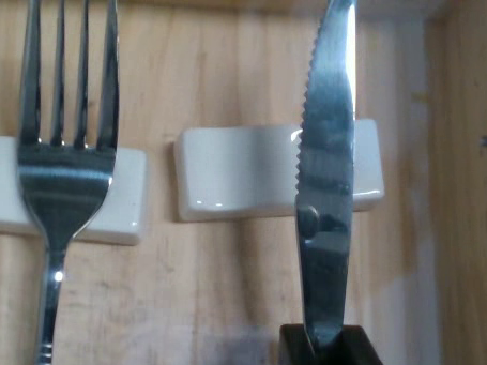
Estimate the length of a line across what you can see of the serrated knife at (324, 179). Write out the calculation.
Real span ≈ 1.5 cm
Edges: (298, 179), (354, 180)
Apparent span = sqrt((354 - 298)^2 + (180 - 179)^2) = 56 px
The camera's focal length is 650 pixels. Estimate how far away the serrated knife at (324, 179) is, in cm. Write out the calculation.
Distance = focal length * real span / apparent span = 650 * 1.5 / 56 = 17.4 cm
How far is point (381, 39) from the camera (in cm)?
26.2
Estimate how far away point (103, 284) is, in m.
0.233
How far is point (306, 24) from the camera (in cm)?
25.9
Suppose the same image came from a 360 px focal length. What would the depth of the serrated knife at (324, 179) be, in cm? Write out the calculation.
Distance = focal length * real span / apparent span = 360 * 1.5 / 56 = 9.6 cm
